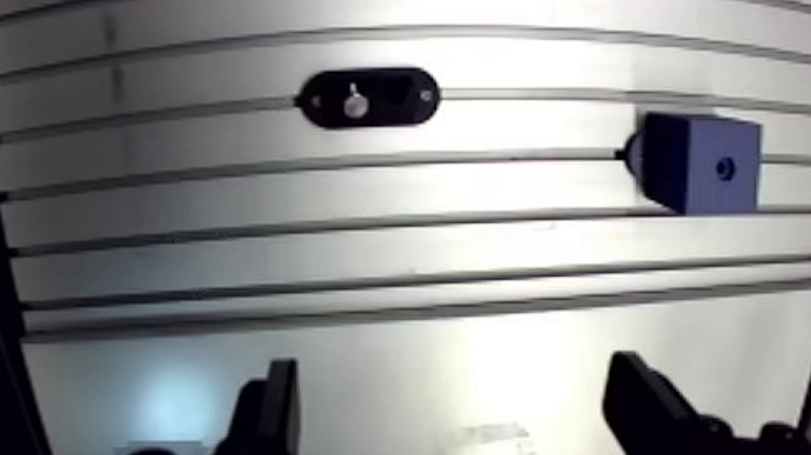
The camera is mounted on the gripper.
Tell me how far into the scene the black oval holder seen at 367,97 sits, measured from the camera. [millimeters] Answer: I'd say 459 mm.
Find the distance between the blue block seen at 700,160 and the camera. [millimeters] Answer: Roughly 422 mm.
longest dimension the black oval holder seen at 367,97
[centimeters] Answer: My estimate is 11.0 cm.
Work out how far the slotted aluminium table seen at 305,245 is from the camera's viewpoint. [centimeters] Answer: The slotted aluminium table seen at 305,245 sits about 50.9 cm away.
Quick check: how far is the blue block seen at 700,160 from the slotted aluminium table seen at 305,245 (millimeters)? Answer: Just about 319 mm.
